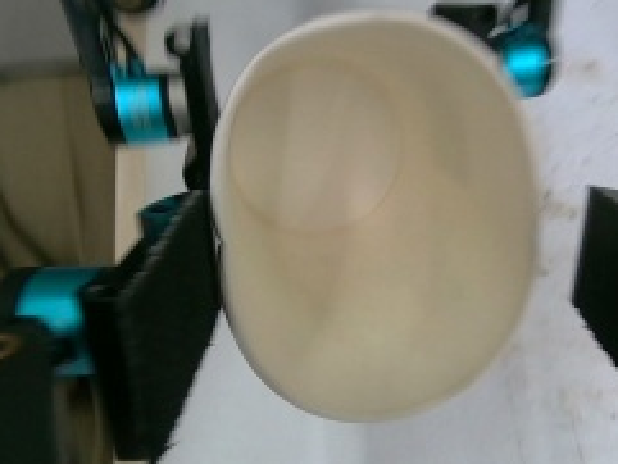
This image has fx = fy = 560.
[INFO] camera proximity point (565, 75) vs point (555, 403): Point (555, 403).
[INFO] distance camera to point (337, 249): 5.7 inches.
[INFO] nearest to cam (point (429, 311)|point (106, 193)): Point (429, 311).
